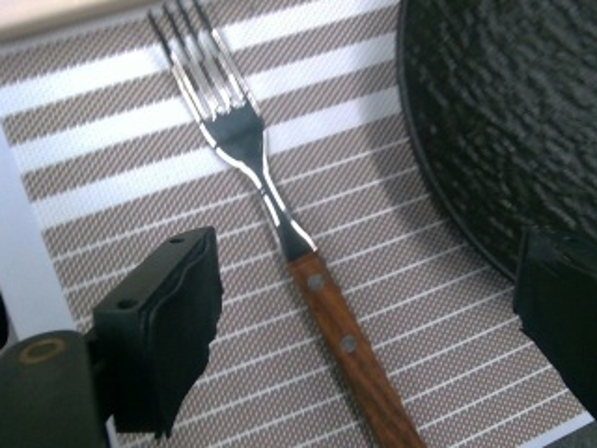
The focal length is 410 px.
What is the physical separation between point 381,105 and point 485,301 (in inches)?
3.78

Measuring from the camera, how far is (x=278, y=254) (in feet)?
0.546

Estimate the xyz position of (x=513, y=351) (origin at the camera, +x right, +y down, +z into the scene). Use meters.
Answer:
(0.094, 0.056, 0.170)

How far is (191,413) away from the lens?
0.534 ft

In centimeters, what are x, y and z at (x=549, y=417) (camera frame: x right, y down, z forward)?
(11.1, 8.5, 16.9)

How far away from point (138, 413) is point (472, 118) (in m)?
0.152

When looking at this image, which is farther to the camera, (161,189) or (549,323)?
(161,189)

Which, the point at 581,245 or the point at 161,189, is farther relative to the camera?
the point at 161,189

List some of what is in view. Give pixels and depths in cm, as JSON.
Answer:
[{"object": "fork", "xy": [310, 271], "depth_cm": 15.9}]

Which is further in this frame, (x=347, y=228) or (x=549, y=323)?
(x=347, y=228)

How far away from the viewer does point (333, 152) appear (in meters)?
0.169

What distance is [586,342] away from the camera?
0.230ft

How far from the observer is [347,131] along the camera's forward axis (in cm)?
17.0

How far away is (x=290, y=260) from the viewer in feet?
0.528

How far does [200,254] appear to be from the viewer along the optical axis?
89mm

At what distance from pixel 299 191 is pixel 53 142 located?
96mm

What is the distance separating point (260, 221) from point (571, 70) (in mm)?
150

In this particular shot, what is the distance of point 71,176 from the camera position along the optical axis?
163 millimetres
